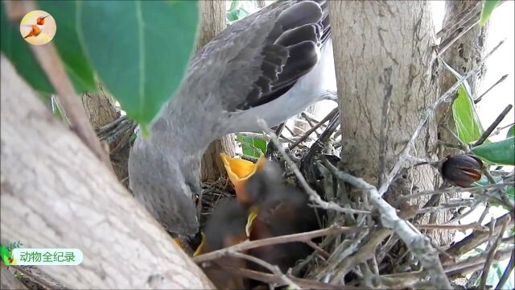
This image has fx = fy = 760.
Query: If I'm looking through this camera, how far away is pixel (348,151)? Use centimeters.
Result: 35.0 centimeters
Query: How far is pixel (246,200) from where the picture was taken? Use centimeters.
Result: 35.4 centimeters
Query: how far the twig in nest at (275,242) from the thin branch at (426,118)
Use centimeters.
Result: 9.4 centimeters
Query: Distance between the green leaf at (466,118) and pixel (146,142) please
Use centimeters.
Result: 15.5 centimeters
